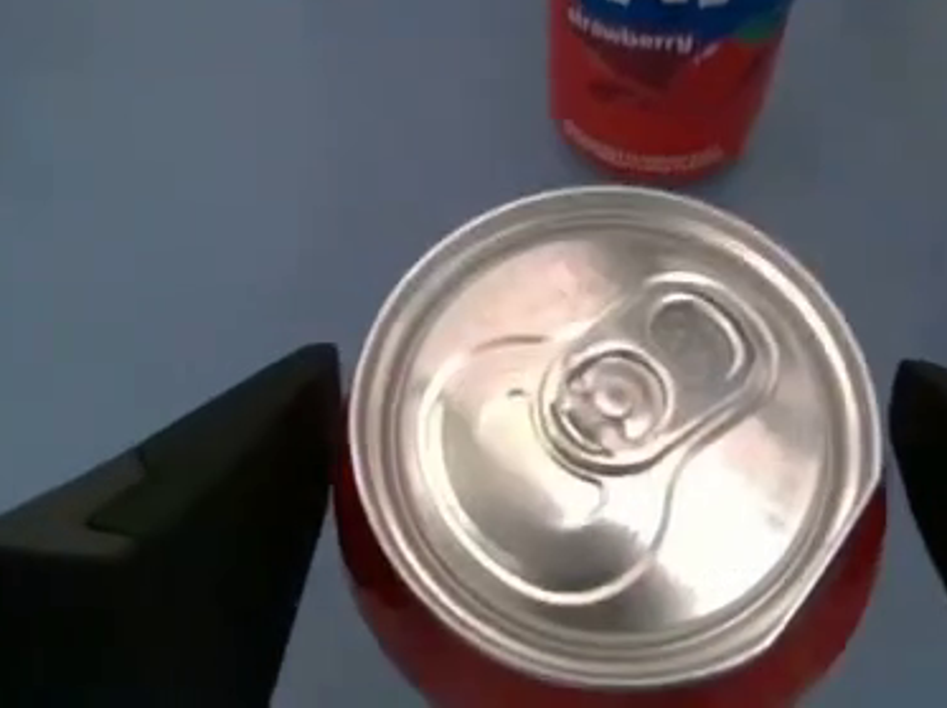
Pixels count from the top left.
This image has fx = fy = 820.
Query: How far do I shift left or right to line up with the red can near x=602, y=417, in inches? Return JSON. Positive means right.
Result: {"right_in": -0.2}
